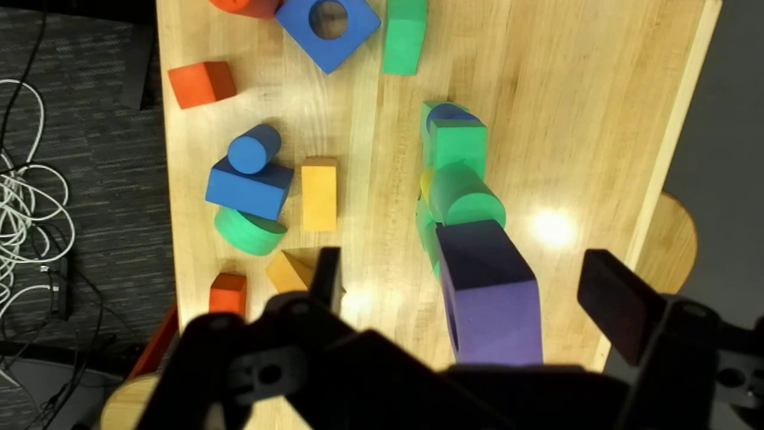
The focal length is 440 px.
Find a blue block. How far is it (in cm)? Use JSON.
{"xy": [250, 193], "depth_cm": 44.4}
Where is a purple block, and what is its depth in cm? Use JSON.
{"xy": [489, 284], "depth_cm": 19.1}
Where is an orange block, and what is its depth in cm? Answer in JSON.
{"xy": [203, 79], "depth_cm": 40.2}
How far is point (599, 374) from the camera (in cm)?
9.4
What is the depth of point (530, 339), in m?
0.20
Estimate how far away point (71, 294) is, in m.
1.64
